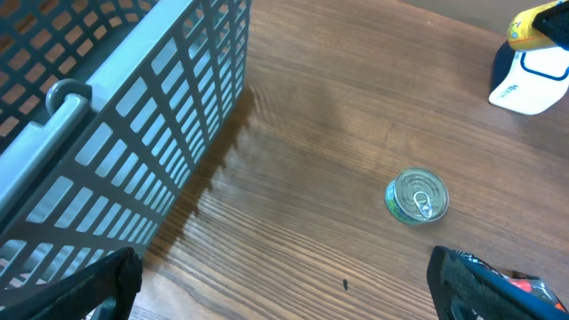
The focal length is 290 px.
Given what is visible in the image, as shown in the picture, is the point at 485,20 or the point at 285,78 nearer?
the point at 285,78

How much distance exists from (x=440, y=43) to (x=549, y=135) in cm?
23.9

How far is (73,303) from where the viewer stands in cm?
6.7

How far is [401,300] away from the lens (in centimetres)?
36.2

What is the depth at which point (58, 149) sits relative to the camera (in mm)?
122

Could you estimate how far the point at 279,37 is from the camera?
0.514 meters

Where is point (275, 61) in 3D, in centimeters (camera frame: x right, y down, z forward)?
(-1.7, -16.9, 49.2)

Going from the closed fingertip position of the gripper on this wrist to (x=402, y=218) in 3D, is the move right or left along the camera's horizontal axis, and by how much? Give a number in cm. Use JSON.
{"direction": "right", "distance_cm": 16.0}

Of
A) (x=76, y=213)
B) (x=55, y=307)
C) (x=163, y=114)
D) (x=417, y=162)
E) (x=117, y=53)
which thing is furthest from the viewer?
(x=417, y=162)

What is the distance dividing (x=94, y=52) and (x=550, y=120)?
741 millimetres

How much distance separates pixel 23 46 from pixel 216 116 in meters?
0.243

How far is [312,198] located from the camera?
15.94 inches

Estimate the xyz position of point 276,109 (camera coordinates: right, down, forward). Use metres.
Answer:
(-0.014, -0.081, 0.456)

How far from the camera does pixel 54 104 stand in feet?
0.398

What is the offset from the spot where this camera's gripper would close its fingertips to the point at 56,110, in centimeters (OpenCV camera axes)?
(-9.7, -5.5, 2.7)

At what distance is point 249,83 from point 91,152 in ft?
1.101

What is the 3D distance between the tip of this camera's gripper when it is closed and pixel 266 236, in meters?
0.295

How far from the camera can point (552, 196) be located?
1.409ft

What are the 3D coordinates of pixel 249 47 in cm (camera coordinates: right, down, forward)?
(-6.2, -19.7, 50.0)

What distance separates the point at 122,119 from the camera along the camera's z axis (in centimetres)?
17.8

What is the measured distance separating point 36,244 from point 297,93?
383 mm

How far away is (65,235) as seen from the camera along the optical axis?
6.95 inches

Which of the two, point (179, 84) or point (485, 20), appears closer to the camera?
point (179, 84)

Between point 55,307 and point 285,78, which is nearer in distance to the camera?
point 55,307

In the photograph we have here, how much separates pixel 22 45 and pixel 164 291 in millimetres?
340

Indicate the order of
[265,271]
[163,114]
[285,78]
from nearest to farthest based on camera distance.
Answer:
[163,114]
[265,271]
[285,78]

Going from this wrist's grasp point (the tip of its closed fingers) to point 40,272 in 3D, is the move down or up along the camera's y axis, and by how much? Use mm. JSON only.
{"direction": "down", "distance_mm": 33}
